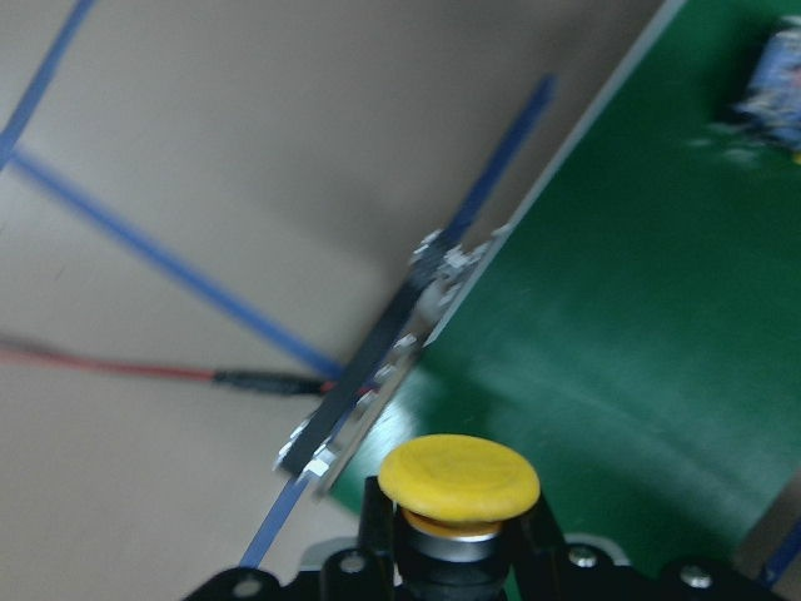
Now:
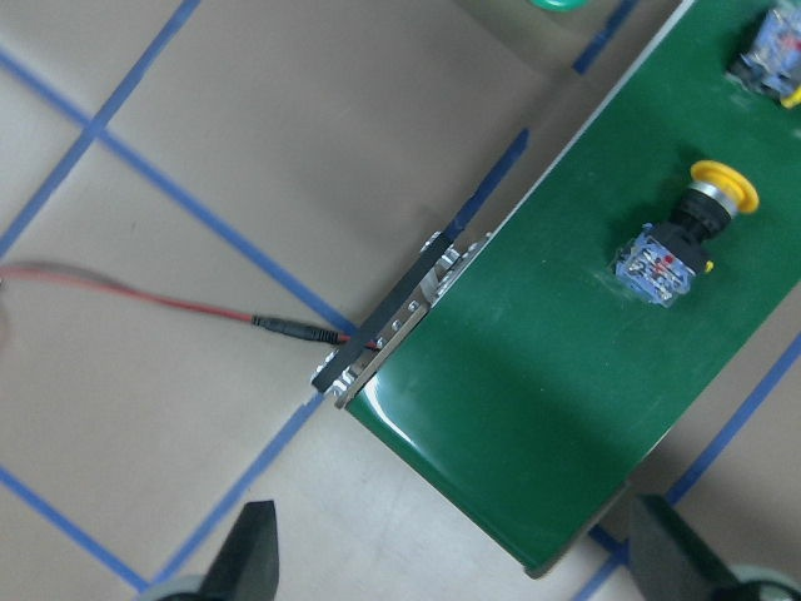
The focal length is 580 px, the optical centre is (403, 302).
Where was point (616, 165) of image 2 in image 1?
[678, 103]
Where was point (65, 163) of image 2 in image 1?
out of view
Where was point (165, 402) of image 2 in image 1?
[123, 491]
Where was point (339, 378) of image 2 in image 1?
[315, 457]
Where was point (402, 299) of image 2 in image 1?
[392, 335]
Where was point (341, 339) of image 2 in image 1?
[324, 389]
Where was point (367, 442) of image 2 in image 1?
hidden
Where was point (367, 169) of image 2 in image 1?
[335, 163]
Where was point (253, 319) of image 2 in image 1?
[215, 376]
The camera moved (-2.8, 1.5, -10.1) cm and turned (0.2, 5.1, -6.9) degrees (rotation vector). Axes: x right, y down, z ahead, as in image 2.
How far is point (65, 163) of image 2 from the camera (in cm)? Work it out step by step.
Match in image 1: out of view, so can't triangulate
Depth ≈ 40.4 cm
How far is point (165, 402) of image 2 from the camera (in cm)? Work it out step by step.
Match in image 1: (123, 491)
Lens distortion: small
Without the rotation = (123, 491) rotated by (-0.2, -5.1, 6.9) degrees = (34, 463)
Shift in x = 34 − 165 = -131 px
Pixels from centre = 34 − 403 = -369 px
Depth = (focal length × move right − pixels from centre × move ahead) ÷ shift = (580 × (-2.8) − (-369) × (-10.1)) ÷ (-131) = (-1624 − 3726.9) ÷ (-131) = -5350.9 ÷ (-131) = 40.8 cm
